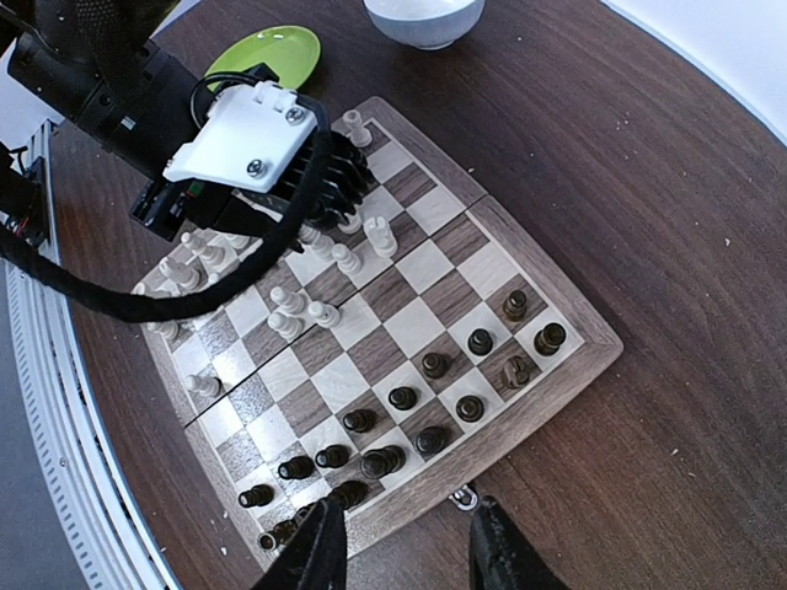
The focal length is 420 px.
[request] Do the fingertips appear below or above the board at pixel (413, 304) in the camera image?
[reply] below
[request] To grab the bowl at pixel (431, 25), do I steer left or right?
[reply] right
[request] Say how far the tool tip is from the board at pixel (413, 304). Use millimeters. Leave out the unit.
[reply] 188
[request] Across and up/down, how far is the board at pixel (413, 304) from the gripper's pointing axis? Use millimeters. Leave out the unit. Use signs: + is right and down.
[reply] (7, 31)
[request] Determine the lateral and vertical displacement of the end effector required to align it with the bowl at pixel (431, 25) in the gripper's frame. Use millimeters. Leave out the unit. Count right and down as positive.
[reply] (24, -175)
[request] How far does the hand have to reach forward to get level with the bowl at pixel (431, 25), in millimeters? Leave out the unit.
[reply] 320
